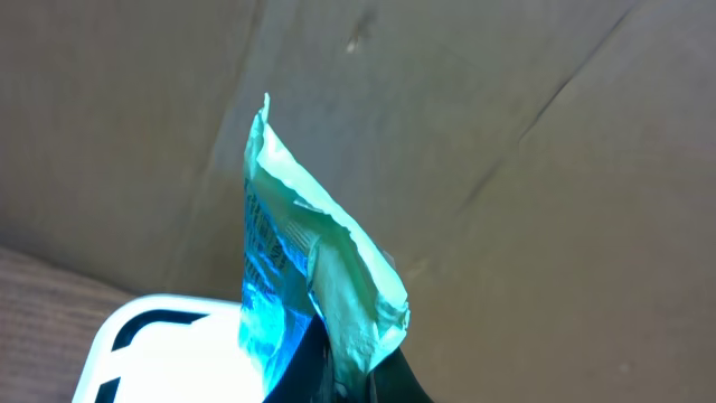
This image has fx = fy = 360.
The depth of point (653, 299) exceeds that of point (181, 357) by 3 inches.
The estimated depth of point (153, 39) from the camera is 7 inches.
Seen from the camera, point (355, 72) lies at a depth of 7 inches.
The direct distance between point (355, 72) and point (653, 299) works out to 10 inches.
